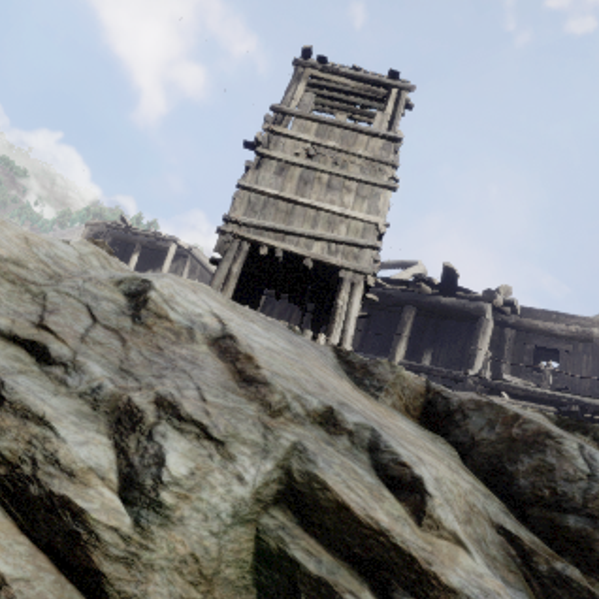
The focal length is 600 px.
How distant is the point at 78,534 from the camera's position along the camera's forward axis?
4406 mm

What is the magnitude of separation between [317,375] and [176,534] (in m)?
2.63

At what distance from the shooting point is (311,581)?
5230 millimetres

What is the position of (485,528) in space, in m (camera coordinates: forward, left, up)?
(6.81, -1.78, -2.28)

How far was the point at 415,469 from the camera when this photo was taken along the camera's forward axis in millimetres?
5887

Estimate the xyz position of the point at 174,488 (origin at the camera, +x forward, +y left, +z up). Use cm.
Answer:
(475, 101, -147)

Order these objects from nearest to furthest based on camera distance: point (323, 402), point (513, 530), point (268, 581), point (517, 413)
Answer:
1. point (268, 581)
2. point (323, 402)
3. point (513, 530)
4. point (517, 413)

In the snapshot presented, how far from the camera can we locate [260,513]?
5.34 metres

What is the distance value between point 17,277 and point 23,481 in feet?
7.73

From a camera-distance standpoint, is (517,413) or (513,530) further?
(517,413)

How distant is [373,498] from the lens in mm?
5585

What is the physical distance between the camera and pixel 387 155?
15592mm

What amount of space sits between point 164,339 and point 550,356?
19400mm

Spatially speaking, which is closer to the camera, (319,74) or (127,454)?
(127,454)

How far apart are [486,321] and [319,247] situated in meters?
7.05

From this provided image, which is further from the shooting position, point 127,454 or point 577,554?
point 577,554

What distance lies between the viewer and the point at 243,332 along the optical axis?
6.75 meters

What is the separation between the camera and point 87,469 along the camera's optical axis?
461 cm

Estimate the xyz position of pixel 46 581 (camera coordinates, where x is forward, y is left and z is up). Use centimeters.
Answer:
(431, 186, -205)

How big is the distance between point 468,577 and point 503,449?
8.84ft

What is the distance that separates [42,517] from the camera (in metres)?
4.46

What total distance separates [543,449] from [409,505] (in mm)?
2563

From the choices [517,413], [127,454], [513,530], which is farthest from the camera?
[517,413]
